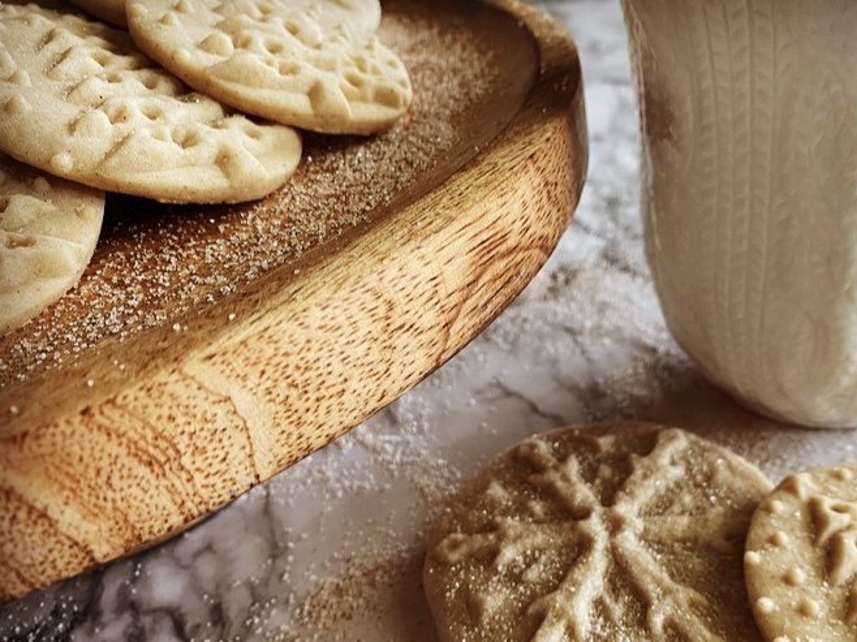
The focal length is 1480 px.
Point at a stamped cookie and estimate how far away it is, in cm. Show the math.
Location: (601, 581)
Edge pixels: (423, 576), (744, 589)
Apparent size = sqrt((744 - 423)^2 + (589 - 576)^2) = 321 px
Real size ≈ 6.0 cm
Distance from the camera = focal length * real size / apparent size = 1480 * 6.0 / 321 = 27.7 cm
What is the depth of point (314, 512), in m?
0.31
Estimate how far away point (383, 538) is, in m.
0.31
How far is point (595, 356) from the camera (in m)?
0.36
